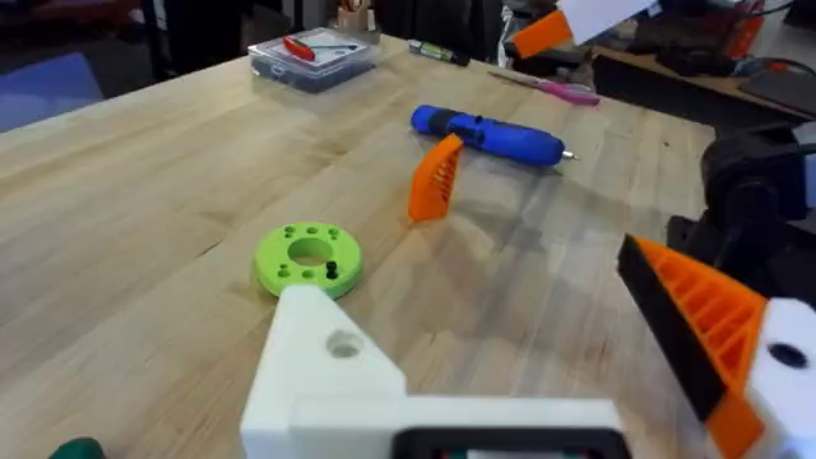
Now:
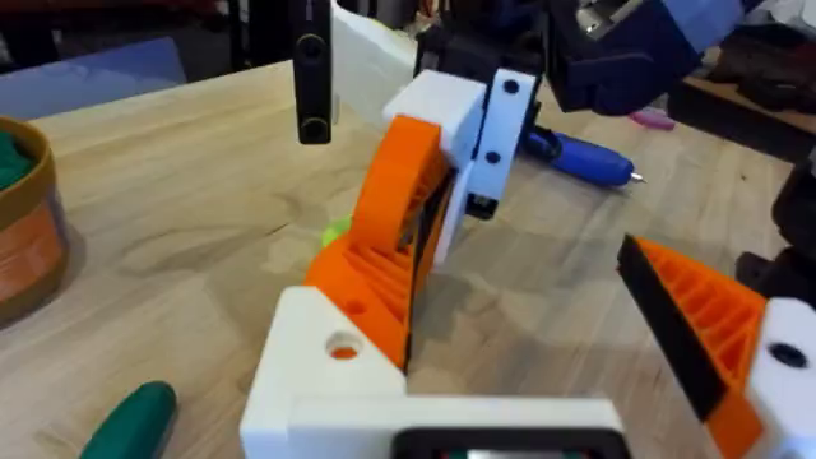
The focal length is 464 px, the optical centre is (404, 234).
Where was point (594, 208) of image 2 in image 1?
[531, 189]
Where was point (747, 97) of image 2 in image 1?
[665, 66]
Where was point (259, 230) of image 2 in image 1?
[187, 253]
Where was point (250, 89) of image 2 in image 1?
[166, 103]
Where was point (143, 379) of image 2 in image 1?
[63, 439]
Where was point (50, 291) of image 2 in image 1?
out of view
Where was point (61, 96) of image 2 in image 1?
out of view
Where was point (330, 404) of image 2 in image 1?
on the gripper
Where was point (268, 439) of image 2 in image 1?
on the gripper
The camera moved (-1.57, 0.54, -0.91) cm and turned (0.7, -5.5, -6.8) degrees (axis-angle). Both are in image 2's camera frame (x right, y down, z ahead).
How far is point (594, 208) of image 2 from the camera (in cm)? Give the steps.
In image 1: (531, 189)
Lens distortion: small
Without the rotation = (531, 189) rotated by (-0.7, 5.5, 6.8) degrees = (584, 212)
Shift in x = 584 − 594 = -10 px
Pixels from centre = 584 − 404 = 180 px
Depth = (focal length × move right − pixels from centre × move ahead) ÷ shift = (464 × (-1.57) − 180 × (-0.91)) ÷ (-10) = (-728.48 − (-163.8)) ÷ (-10) = -564.68 ÷ (-10) = 56.5 cm
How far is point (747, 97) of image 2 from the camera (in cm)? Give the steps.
In image 1: (665, 66)
Lens distortion: small
Without the rotation = (665, 66) rotated by (-0.7, 5.5, 6.8) degrees = (745, 99)
Shift in x = 745 − 747 = -2 px, too small to triangulate
Depth by eye ≈ 154.3 cm
